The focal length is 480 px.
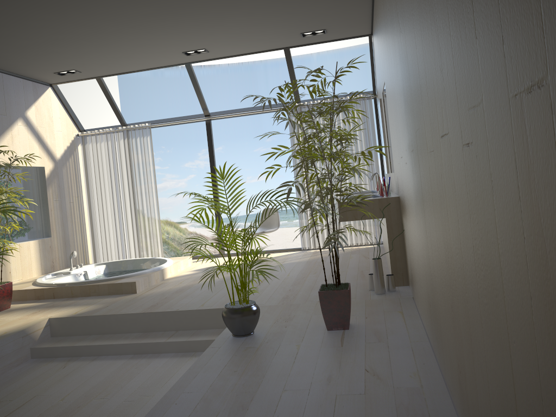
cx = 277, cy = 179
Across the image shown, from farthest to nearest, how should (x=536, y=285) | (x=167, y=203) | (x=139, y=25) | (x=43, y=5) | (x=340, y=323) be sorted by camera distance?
(x=167, y=203), (x=139, y=25), (x=43, y=5), (x=340, y=323), (x=536, y=285)

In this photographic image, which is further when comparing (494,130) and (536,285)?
(494,130)

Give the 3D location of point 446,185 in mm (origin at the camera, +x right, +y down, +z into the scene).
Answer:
(565, 21, 1616)

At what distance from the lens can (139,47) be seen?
5.65m

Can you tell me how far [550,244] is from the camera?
72 cm

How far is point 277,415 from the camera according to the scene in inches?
81.0

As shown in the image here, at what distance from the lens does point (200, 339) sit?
3.80m

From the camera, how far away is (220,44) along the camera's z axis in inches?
230

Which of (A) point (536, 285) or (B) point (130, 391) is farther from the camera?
(B) point (130, 391)

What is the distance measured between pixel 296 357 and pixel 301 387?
0.40 meters

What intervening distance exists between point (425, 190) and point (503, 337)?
118cm

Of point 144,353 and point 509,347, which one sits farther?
point 144,353

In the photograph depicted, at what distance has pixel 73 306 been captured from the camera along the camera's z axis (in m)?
4.73

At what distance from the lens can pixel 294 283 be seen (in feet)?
15.6

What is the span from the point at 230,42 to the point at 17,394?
165 inches

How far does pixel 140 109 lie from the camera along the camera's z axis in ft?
54.0

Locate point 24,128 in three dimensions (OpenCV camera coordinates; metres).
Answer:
(-3.31, -0.66, 6.27)

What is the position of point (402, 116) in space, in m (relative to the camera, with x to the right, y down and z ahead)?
(0.78, -0.39, 2.99)

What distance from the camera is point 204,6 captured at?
4614mm

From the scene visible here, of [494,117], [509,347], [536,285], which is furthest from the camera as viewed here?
[509,347]

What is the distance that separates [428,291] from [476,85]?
68.8 inches

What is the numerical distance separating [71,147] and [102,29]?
2877mm

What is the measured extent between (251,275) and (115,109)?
3.49 m
